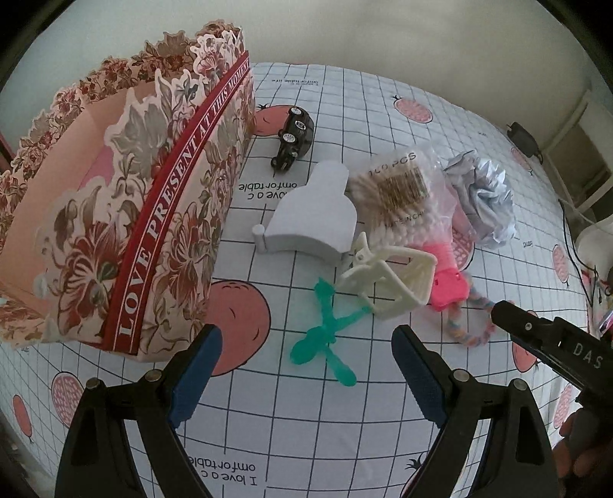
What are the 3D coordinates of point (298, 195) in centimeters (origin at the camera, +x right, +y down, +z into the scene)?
(-0.5, -5.0, 16.9)

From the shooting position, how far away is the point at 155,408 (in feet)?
0.164

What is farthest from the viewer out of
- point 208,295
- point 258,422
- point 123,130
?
point 208,295

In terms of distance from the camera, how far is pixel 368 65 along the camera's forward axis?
13.64 inches

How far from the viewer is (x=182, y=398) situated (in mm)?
61

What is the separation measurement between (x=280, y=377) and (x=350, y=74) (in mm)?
441

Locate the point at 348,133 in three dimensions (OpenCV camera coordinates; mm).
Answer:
(48, -145, 233)

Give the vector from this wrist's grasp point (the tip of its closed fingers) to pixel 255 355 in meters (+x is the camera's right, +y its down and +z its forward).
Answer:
(-0.033, 0.027, 0.015)

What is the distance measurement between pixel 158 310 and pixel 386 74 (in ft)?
1.798

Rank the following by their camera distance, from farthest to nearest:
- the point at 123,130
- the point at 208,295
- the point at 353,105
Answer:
the point at 353,105
the point at 208,295
the point at 123,130

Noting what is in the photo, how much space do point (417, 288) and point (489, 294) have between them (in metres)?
0.117

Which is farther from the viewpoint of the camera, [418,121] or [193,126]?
[418,121]

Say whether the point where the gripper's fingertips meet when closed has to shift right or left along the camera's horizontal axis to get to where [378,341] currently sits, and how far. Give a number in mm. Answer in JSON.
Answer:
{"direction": "right", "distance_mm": 52}

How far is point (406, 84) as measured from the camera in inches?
12.43

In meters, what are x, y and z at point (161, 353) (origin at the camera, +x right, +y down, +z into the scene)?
(-0.068, 0.043, 0.090)

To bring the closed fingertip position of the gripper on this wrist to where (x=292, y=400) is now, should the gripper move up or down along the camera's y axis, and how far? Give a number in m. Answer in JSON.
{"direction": "down", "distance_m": 0.056}

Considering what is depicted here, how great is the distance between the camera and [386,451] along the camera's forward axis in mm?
122

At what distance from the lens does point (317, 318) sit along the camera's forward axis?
0.158 m

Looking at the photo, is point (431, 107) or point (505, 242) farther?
point (431, 107)

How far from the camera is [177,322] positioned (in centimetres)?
10.9

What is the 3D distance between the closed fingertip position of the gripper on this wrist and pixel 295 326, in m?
0.027

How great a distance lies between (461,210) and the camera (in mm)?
168

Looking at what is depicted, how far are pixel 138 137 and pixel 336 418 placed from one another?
7.42 inches

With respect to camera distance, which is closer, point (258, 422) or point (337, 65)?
point (258, 422)

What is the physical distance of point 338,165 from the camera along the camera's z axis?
0.186 m

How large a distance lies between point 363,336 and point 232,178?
16.1cm

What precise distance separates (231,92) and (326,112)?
151 millimetres
